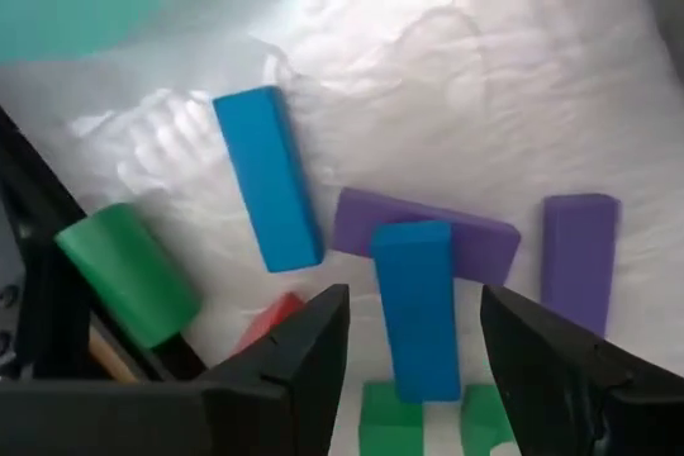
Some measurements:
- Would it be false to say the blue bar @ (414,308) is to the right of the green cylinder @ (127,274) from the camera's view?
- no
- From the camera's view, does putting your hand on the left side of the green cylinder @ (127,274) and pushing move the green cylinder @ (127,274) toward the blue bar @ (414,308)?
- yes
